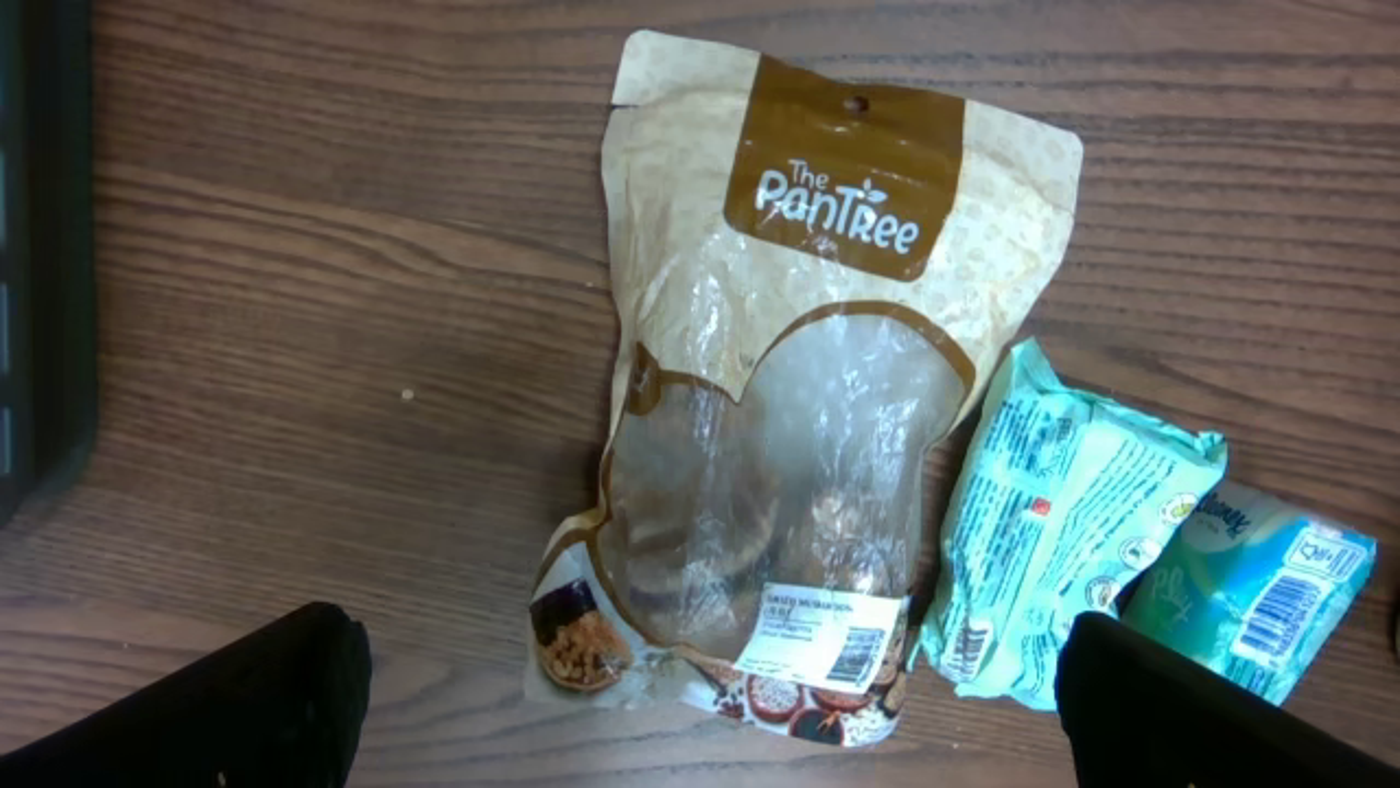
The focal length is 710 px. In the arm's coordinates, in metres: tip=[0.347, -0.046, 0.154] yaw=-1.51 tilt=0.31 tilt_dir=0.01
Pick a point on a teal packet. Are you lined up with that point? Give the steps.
Teal packet: pixel (1086, 478)
Spot straight below the gripper: (693, 448)
Offset right in the image ≈ 0.125 m
Offset up in the image ≈ -0.010 m
Image right, in the arm's axes = (cos(yaw), sin(yaw)) = (cos(-1.51), sin(-1.51)) = (0.061, -0.998)
Image up, in the arm's axes = (-sin(yaw), cos(yaw)) = (0.998, 0.061)
Move = offset right * image right + offset up * image up = 0.125 * (0.061, -0.998) + (-0.010) * (0.998, 0.061) = (-0.002, -0.125) m
Target = tip + move = (0.347, -0.046) + (-0.002, -0.125) = (0.345, -0.171) m
Length of the move = sqrt((-0.002)^2 + (-0.125)^2) = 0.125 m
Lined up (within 0.02 m)? 0.125 >= 0.02, so no
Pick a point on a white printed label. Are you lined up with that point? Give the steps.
White printed label: pixel (823, 631)
Spot straight below the gripper: (693, 448)
Offset right in the image ≈ 0.042 m
Offset up in the image ≈ -0.061 m
Image right, in the arm's axes = (cos(yaw), sin(yaw)) = (cos(-1.51), sin(-1.51)) = (0.061, -0.998)
Image up, in the arm's axes = (-sin(yaw), cos(yaw)) = (0.998, 0.061)
Move = offset right * image right + offset up * image up = 0.042 * (0.061, -0.998) + (-0.061) * (0.998, 0.061) = (-0.058, -0.046) m
Target = tip + move = (0.347, -0.046) + (-0.058, -0.046) = (0.289, -0.092) m
Length of the move = sqrt((-0.058)^2 + (-0.046)^2) = 0.074 m
Lined up (within 0.02 m)? 0.074 >= 0.02, so no
